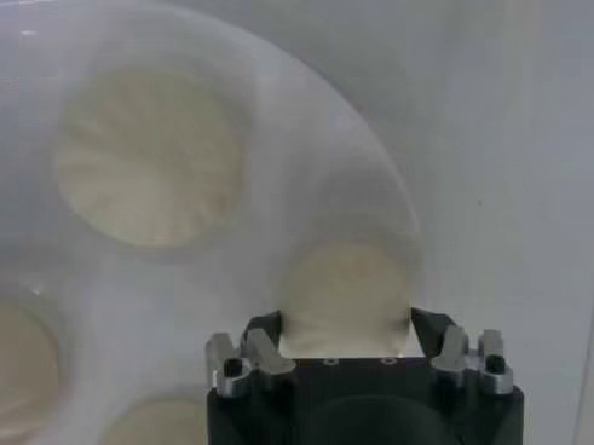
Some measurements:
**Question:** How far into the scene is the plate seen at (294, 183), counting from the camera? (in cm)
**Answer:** 25.0

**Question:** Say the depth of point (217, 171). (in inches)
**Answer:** 8.6

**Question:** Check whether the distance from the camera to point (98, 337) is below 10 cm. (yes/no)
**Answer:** no

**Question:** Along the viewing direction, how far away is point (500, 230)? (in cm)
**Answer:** 28.2

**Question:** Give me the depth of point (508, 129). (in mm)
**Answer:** 279

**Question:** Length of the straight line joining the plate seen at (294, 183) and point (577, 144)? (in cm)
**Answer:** 23.7

